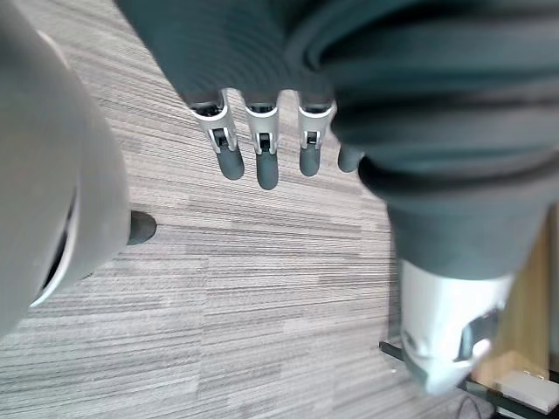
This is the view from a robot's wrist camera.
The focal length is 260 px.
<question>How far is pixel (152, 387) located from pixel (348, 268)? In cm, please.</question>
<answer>56.4 centimeters.</answer>
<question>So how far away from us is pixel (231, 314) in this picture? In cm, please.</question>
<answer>60.6 centimeters.</answer>
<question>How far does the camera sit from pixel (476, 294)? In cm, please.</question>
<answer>5.5 centimeters.</answer>
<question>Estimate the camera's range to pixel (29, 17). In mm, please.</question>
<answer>419 millimeters.</answer>
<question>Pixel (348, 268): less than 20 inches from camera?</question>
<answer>No.</answer>
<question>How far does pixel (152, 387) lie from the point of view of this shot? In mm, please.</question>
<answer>518 millimeters.</answer>
